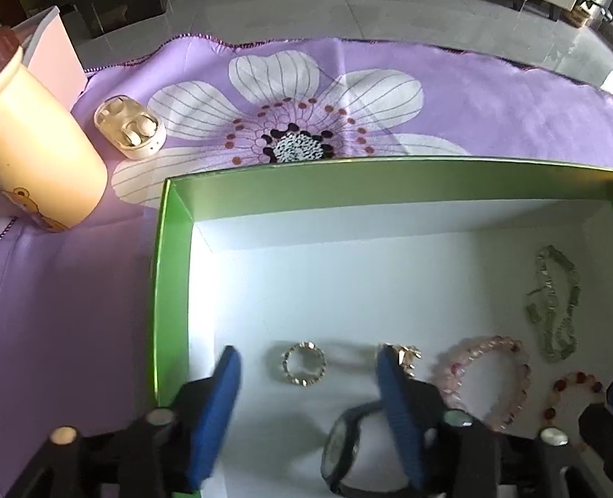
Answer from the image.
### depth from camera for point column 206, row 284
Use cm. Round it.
17 centimeters

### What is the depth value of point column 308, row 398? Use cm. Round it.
16 centimeters

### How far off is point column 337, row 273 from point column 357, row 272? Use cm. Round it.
1 centimeter

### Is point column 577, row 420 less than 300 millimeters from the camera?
yes

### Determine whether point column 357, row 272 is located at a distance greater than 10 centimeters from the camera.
yes

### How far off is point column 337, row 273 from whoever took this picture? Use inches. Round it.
7 inches

